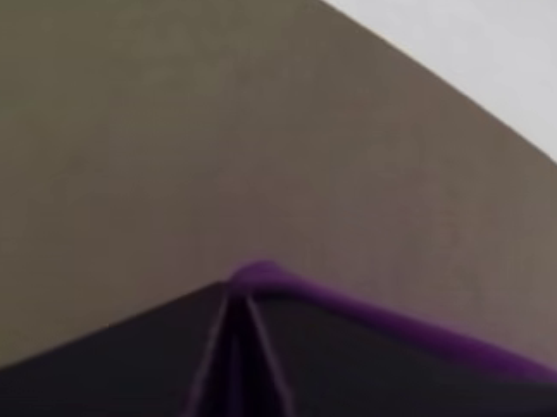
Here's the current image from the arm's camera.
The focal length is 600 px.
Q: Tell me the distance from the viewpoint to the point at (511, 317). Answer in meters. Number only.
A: 0.215
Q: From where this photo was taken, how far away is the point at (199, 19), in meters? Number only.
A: 0.175
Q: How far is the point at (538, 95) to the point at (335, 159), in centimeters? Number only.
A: 20.5
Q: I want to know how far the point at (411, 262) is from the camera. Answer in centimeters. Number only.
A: 19.8
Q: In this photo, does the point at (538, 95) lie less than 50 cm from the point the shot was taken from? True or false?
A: True.
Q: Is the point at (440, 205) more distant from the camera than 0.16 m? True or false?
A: True.
